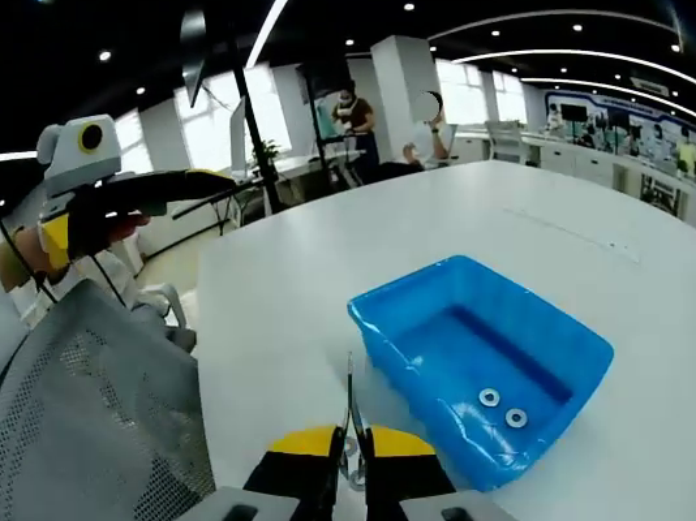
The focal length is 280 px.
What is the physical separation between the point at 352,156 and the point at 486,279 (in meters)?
2.173

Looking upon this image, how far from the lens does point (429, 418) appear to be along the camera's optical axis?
138mm

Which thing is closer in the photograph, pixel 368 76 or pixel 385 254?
pixel 385 254

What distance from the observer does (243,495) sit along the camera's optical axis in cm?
4.4

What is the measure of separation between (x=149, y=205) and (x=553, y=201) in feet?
2.376

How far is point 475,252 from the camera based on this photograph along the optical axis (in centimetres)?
34.9

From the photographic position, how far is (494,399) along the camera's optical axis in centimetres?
15.3

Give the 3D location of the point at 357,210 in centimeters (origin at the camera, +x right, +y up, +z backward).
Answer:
(2.1, 11.2, -60.6)

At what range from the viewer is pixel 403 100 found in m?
3.465

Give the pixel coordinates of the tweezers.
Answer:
(349, 390)

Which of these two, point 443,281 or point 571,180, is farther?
point 571,180

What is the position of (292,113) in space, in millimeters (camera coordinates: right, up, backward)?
(-869, 2361, -3887)

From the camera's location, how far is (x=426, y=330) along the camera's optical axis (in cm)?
23.3

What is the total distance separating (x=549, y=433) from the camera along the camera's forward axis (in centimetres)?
8.2

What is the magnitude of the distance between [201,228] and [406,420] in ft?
14.432

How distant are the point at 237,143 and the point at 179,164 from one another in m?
3.573

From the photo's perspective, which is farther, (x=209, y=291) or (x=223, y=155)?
(x=223, y=155)

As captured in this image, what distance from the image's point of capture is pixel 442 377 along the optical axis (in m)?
0.185
